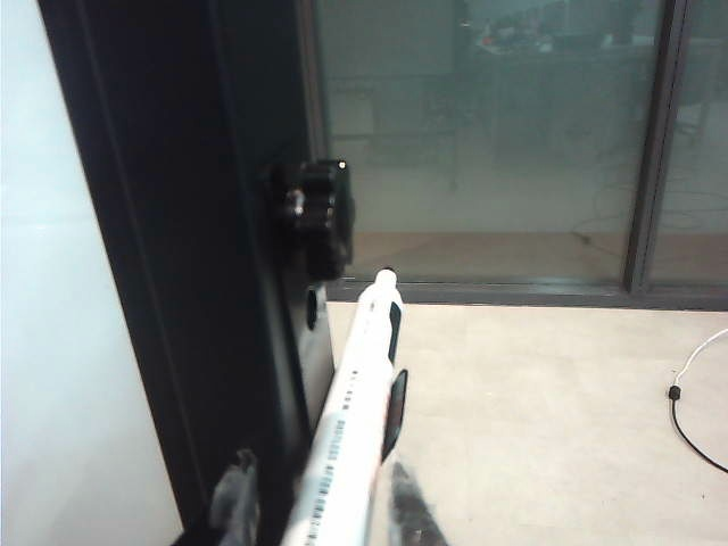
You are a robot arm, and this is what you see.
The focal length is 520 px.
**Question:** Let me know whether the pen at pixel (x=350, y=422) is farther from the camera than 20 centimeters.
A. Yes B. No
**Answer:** B

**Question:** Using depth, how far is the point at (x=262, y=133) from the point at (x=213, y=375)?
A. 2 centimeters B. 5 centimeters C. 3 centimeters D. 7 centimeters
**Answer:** B

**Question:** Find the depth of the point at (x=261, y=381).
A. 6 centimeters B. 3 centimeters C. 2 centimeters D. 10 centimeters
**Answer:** D

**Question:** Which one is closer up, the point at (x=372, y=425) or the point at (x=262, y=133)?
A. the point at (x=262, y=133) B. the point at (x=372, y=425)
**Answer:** A

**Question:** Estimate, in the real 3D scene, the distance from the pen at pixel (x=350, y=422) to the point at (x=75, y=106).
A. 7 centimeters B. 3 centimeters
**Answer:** A

